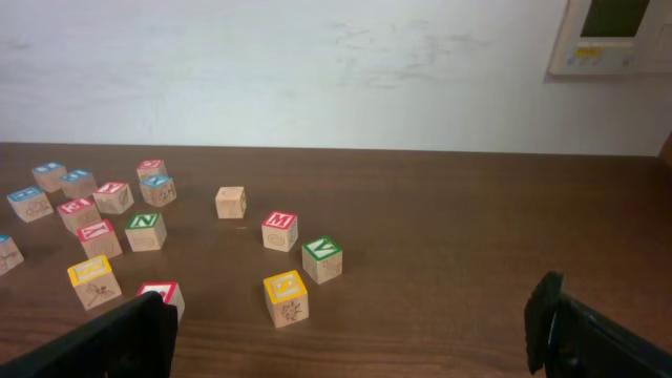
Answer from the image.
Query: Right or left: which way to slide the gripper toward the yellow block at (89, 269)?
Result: left
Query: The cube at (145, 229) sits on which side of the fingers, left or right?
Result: left
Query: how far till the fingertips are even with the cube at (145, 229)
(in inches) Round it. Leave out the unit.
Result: 10
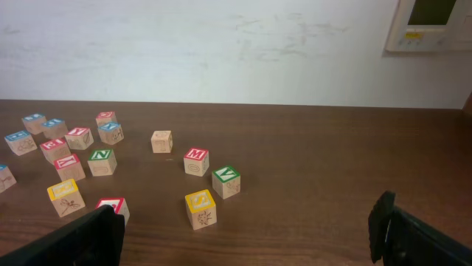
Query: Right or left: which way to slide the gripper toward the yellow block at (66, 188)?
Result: left
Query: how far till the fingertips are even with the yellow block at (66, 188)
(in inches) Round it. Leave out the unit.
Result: 7
